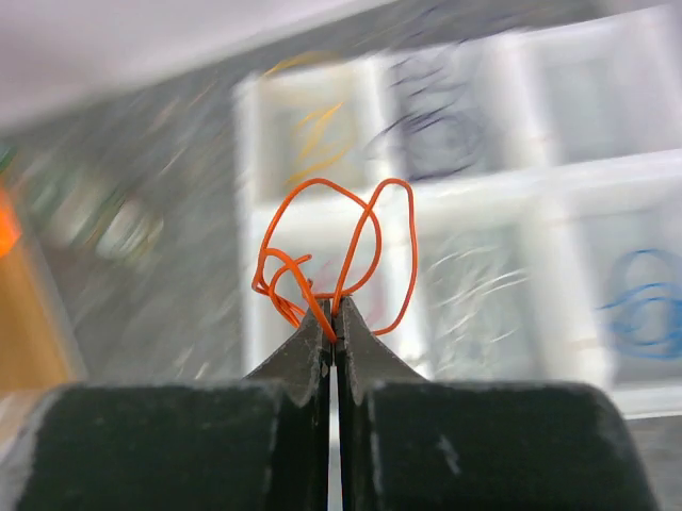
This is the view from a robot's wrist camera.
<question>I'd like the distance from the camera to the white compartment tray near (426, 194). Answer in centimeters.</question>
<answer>The white compartment tray near (426, 194) sits about 32.5 centimeters away.</answer>
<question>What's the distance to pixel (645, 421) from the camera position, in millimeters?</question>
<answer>331 millimeters, roughly.</answer>
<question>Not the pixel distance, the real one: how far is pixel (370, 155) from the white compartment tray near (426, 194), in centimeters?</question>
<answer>About 6.2 centimeters apart.</answer>
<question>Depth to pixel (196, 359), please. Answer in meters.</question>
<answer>About 0.395 meters.</answer>
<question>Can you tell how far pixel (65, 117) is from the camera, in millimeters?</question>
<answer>Estimated at 501 millimeters.</answer>
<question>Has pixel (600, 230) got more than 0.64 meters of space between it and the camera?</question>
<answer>No</answer>
